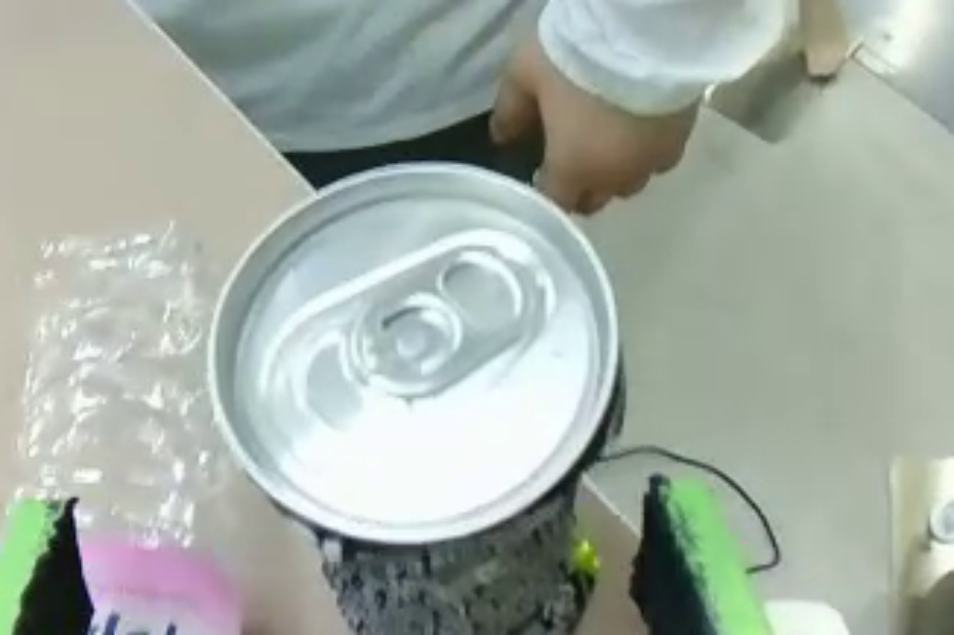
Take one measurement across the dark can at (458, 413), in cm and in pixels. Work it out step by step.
Actual size: about 4.7 cm
Edges: (300, 522), (617, 306)
Size in pixels = sqrt((617 - 300)^2 + (522 - 306)^2) = 384 px
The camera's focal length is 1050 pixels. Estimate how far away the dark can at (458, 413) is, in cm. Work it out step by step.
Distance from the camera = focal length * actual size / size in pixels = 1050 * 4.7 / 384 = 12.9 cm
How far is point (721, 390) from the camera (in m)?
1.16
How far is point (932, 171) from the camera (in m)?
1.32
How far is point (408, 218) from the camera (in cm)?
14.3
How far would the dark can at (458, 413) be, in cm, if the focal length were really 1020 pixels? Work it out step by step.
Distance from the camera = focal length * actual size / size in pixels = 1020 * 4.7 / 384 = 12.5 cm
